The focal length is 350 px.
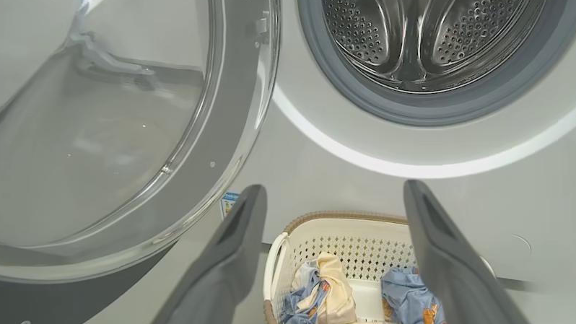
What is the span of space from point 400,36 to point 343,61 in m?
0.086

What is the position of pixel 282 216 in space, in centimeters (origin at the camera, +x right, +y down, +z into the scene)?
(-0.8, 9.0, 59.9)

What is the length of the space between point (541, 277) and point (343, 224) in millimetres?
361

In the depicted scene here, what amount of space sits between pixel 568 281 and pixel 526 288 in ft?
0.315

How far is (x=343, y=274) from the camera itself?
1.927 ft

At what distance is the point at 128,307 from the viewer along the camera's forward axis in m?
0.578

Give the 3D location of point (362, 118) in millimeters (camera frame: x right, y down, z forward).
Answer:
(105, -61, 486)

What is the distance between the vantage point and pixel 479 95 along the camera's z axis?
0.438 m

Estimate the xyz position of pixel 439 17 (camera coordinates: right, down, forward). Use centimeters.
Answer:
(19.3, -18.5, 42.7)

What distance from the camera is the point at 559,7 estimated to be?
357 millimetres

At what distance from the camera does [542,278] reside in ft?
1.847

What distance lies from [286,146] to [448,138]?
0.229m

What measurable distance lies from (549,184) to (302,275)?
0.380m

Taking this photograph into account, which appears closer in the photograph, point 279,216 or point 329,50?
point 329,50

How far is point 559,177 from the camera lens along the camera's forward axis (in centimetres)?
44.7

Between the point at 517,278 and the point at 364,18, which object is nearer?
the point at 364,18

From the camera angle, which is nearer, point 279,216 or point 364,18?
point 364,18

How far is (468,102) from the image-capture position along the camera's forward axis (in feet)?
1.456

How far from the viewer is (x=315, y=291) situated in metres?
0.491

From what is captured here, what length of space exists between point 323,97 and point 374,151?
0.362 ft

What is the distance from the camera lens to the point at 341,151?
0.510 metres
